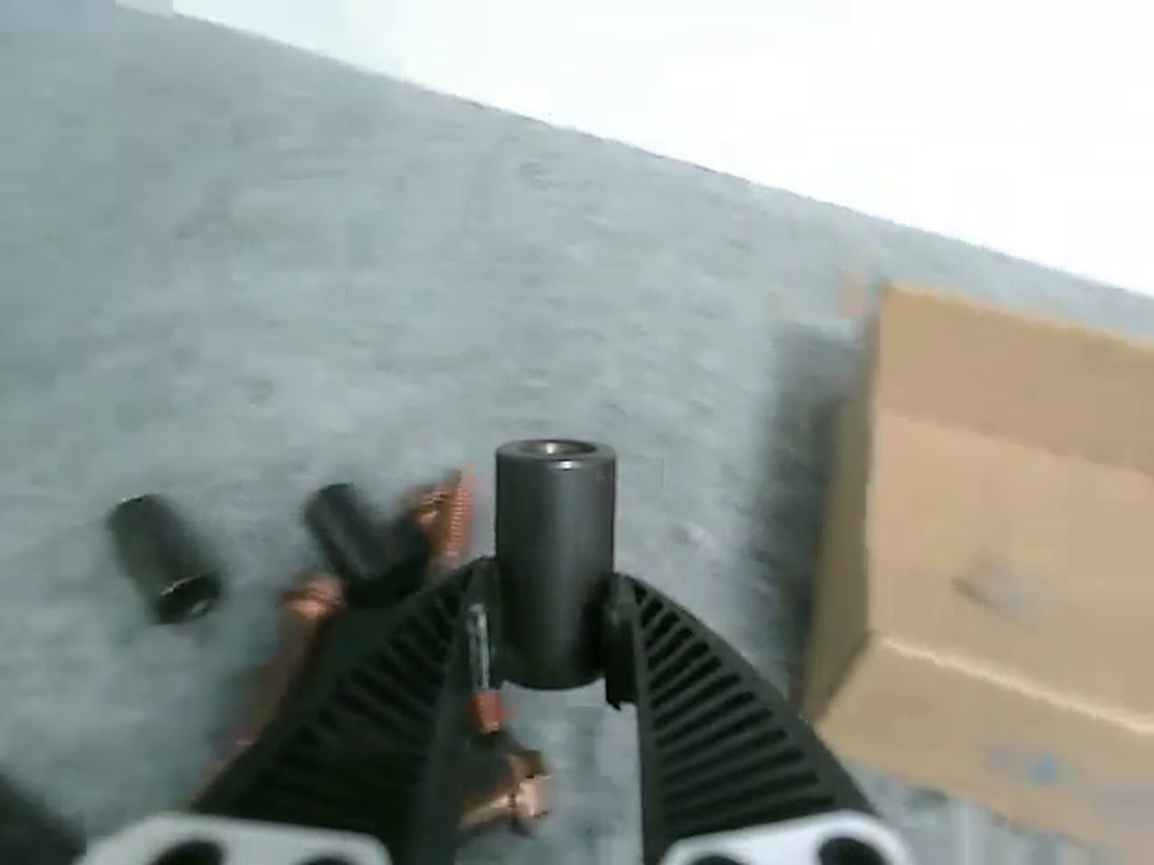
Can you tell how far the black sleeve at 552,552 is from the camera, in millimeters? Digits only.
122
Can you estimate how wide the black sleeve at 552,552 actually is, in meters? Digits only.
0.018
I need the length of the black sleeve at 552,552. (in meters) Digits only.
0.039
